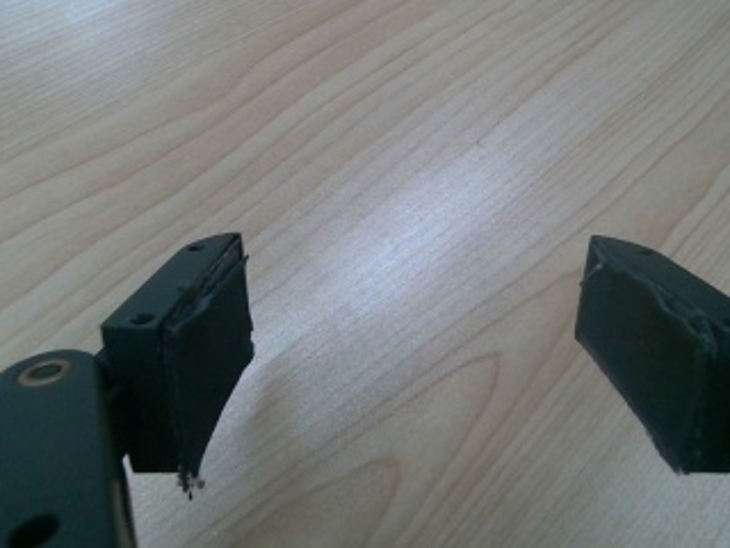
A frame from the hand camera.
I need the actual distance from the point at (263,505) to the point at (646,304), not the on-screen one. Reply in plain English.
The real-world distance between the point at (263,505) and the point at (646,304) is approximately 9.7 cm.
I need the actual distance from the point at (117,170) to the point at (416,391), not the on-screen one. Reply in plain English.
The real-world distance between the point at (117,170) and the point at (416,391) is approximately 11.3 cm.
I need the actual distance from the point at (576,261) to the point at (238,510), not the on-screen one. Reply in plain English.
The real-world distance between the point at (576,261) and the point at (238,510) is approximately 11.8 cm.
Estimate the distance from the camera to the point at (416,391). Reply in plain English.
In camera coordinates, the point at (416,391) has a depth of 13.4 cm.
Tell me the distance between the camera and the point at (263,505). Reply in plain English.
The camera sees the point at (263,505) at a depth of 12.1 cm.
